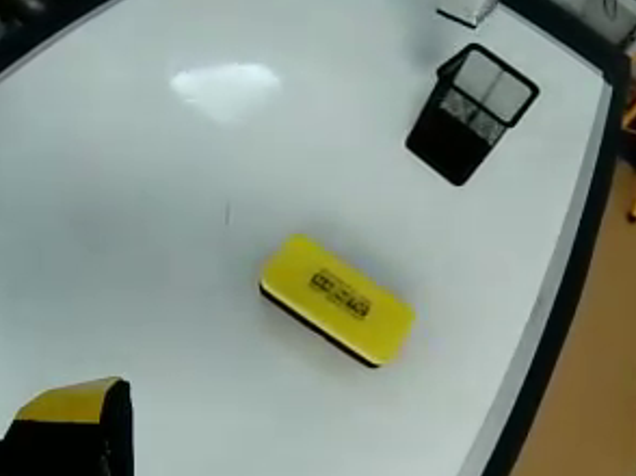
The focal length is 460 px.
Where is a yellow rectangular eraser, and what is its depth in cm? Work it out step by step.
Position in the image: (306, 280)
Edge pixels: (272, 258), (402, 345)
Size in the image = √((402 − 272)² + (345 − 258)²) = 156 px
Physical size ≈ 10.9 cm
Distance from the camera = focal length × physical size / size in the image = 460 × 10.9 / 156 = 32.1 cm
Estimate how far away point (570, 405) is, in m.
1.18
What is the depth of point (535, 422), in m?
1.12
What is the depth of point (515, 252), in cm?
41.2
